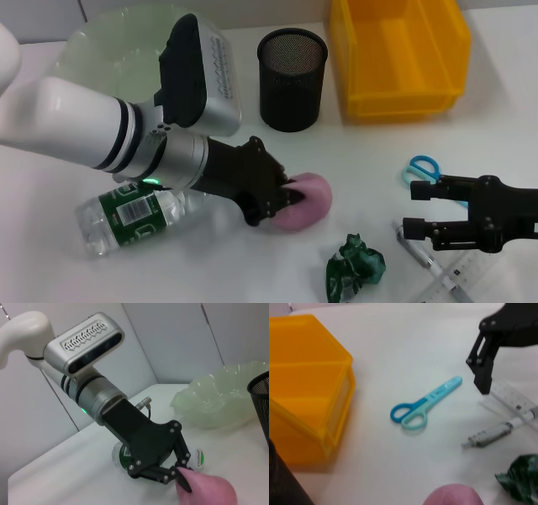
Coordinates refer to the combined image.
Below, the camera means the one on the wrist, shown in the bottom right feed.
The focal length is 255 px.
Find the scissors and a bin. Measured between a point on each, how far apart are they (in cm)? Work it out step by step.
Scissors: pixel (426, 404), depth ≈ 33.7 cm
Bin: pixel (307, 387), depth ≈ 36.3 cm
Gap across the image ≈ 16.8 cm
Depth gap = 36.3 - 33.7 = 2.6 cm
Distance = √(gap across the image² + depth gap²) = √(16.8² + 2.6²) = 17.0 cm
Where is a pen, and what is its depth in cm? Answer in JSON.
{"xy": [496, 434], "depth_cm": 29.1}
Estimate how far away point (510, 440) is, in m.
0.293
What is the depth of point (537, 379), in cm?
36.3
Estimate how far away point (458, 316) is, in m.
0.521
